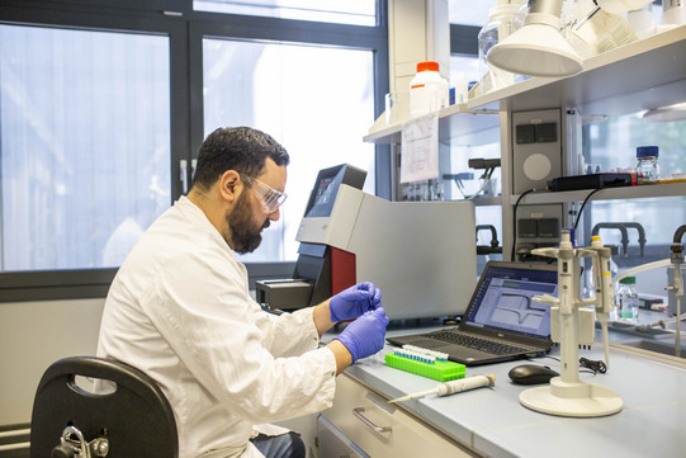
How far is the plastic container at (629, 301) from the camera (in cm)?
175.6
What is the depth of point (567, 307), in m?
1.02
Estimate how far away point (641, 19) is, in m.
1.27
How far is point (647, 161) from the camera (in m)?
1.51
